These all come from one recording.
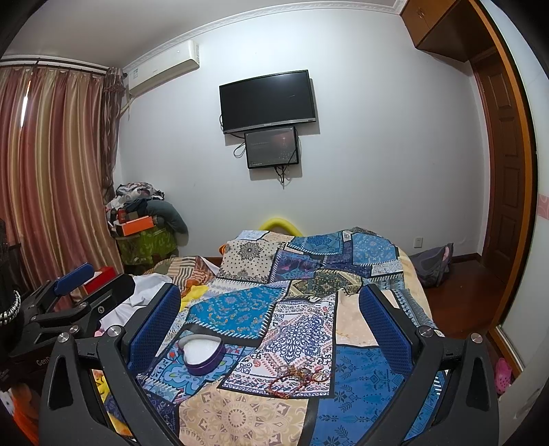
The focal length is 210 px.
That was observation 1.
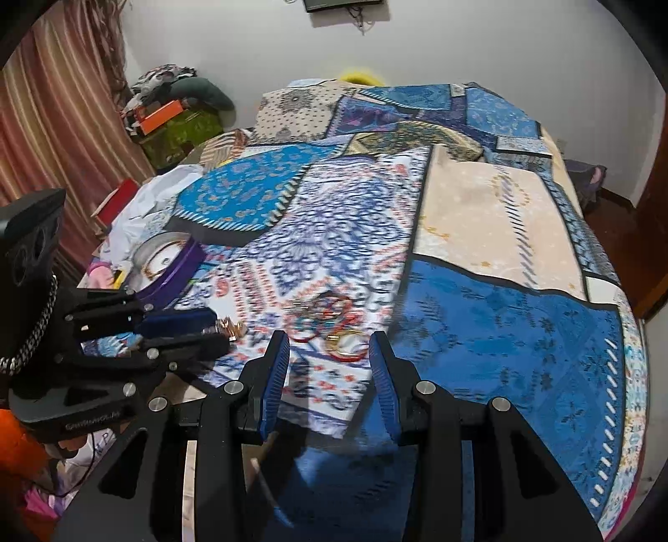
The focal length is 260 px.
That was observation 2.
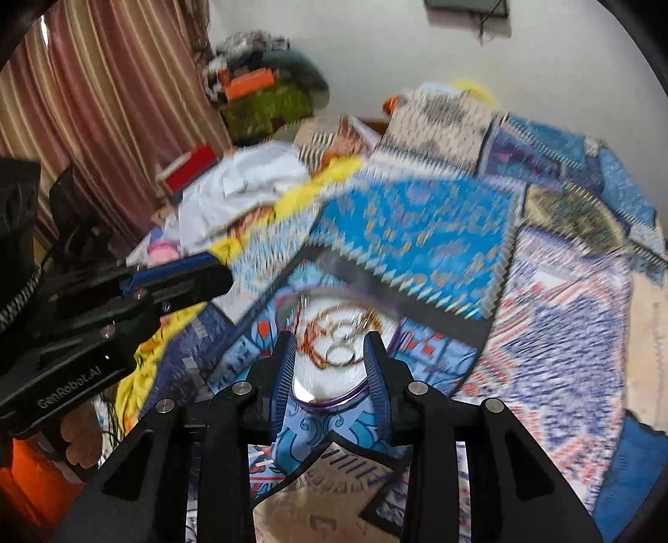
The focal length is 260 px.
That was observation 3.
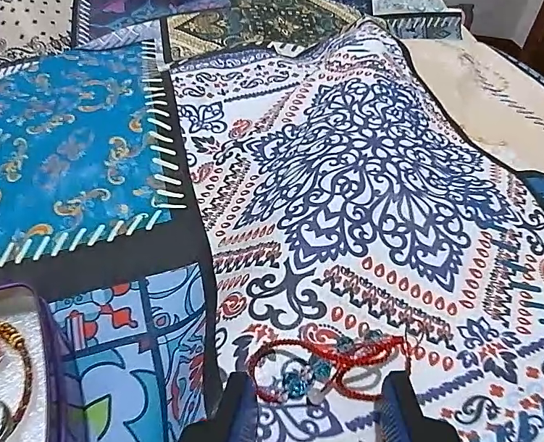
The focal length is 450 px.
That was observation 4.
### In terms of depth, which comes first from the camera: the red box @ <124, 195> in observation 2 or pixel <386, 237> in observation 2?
pixel <386, 237> in observation 2

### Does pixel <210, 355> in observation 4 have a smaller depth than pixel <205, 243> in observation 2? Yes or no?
yes

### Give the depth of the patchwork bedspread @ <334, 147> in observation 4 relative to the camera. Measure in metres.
0.20 metres

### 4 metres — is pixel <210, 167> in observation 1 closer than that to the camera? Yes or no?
yes

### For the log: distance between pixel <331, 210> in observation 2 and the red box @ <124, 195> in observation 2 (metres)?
1.29 metres

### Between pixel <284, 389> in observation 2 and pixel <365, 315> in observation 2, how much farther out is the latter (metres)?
0.03 metres

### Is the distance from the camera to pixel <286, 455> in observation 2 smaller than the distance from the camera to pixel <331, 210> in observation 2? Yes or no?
yes

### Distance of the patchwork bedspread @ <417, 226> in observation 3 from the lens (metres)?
0.27 metres

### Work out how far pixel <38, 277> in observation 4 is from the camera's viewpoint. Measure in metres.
0.19 metres

